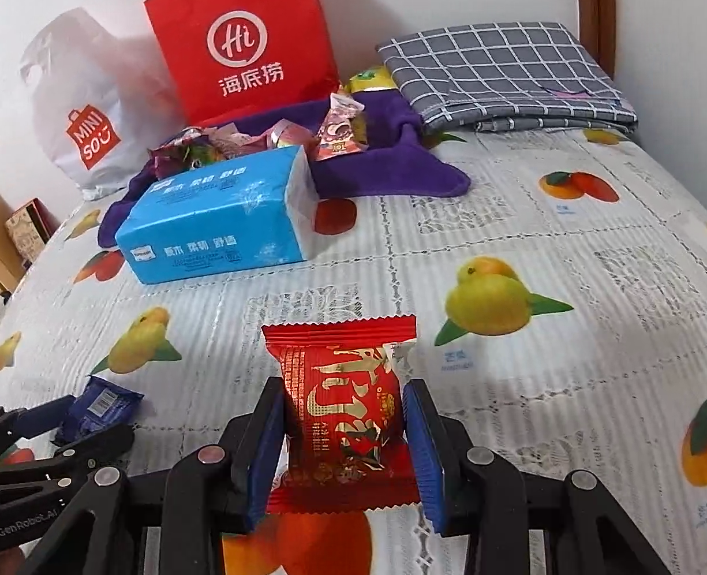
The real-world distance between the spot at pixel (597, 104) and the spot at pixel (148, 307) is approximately 56.4 cm.
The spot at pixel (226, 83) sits 42.0 cm from the camera.
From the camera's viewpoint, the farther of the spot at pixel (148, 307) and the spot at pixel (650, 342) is the spot at pixel (148, 307).
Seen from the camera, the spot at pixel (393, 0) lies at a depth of 42.2 cm.
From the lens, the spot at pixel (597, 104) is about 34.3 cm away.
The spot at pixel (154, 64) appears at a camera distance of 45.4 cm.
